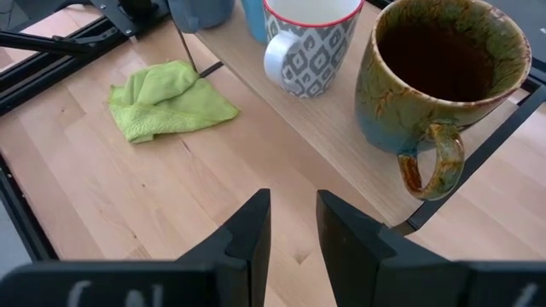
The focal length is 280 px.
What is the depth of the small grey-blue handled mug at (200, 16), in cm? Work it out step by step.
Physical size ≈ 7.2 cm
Endpoints: (172, 16), (229, 16)
Apparent size = 229 − 172 = 57 px
Distance = focal length × physical size / apparent size = 280 × 7.2 / 57 = 35.4 cm
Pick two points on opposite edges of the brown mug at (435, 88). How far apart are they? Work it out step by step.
Physical size ≈ 8.4 cm
Endpoints: (367, 44), (481, 119)
Apparent size = √((481 − 367)² + (119 − 44)²) = 136 px
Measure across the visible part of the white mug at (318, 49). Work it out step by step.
Physical size ≈ 7.2 cm
Endpoints: (266, 49), (347, 49)
Apparent size = 347 − 266 = 81 px
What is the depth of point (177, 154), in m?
0.444
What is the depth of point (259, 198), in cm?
9.5
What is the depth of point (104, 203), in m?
0.414
